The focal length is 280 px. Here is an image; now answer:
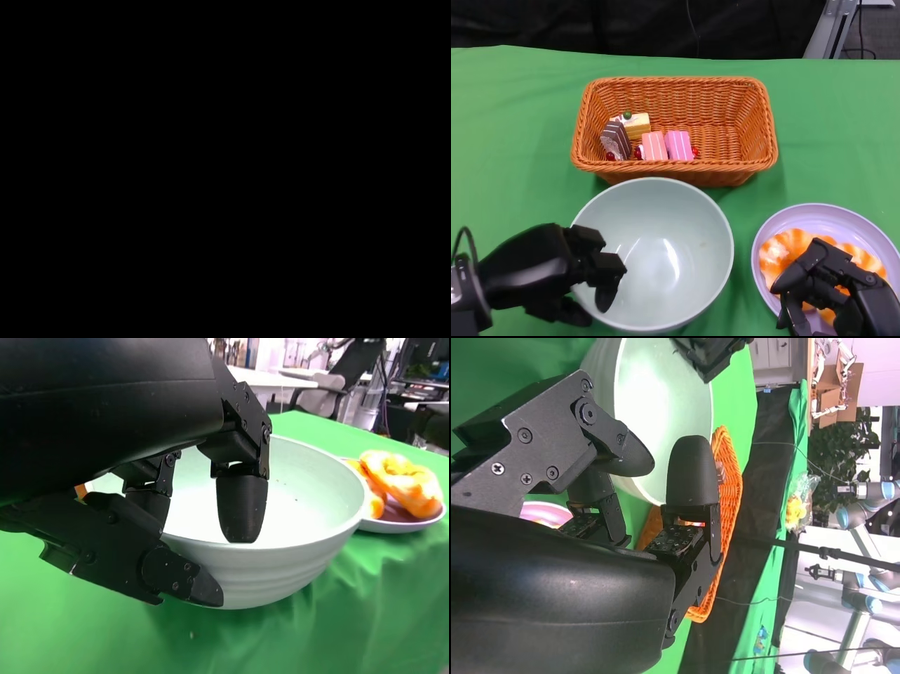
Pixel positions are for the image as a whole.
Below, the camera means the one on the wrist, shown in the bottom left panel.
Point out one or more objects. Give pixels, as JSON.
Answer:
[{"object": "bowl", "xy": [309, 513]}]

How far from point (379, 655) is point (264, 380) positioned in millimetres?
1263

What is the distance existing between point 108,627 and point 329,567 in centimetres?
19.8

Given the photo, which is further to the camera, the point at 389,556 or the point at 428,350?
the point at 428,350

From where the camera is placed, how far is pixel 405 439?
7.938 feet

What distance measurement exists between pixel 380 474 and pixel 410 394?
3.29m

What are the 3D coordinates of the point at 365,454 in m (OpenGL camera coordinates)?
(0.177, 0.068, -0.354)

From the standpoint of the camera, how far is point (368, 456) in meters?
0.35

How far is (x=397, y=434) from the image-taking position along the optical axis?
7.986ft

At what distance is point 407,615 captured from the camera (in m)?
0.33

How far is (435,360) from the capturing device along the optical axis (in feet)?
8.74

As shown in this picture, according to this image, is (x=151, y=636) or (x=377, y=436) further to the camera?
(x=377, y=436)

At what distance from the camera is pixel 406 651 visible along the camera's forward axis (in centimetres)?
37.0

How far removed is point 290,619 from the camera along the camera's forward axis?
0.710 ft

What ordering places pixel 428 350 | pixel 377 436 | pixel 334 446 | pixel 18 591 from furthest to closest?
pixel 428 350, pixel 377 436, pixel 334 446, pixel 18 591

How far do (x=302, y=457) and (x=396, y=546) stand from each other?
148 mm

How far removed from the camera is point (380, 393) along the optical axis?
91.70 inches

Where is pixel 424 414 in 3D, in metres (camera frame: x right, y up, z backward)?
(0.160, 0.076, -0.222)
